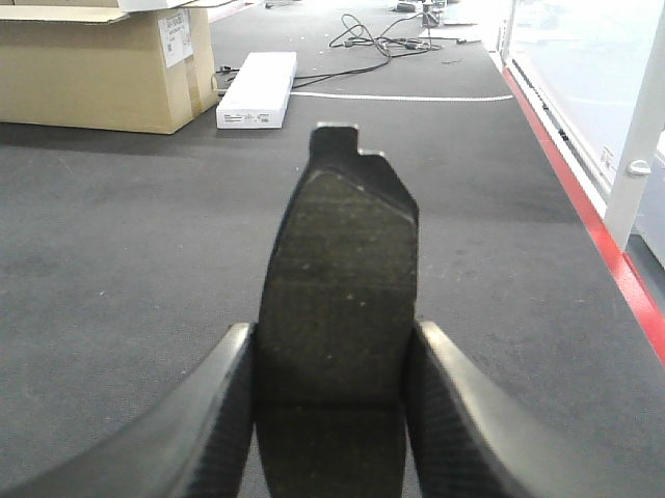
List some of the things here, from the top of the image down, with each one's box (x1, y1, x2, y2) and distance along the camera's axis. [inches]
1. brown cardboard box: [0, 6, 218, 134], 39.7 in
2. black cable: [293, 13, 443, 89], 78.9 in
3. white box: [216, 52, 297, 129], 44.3 in

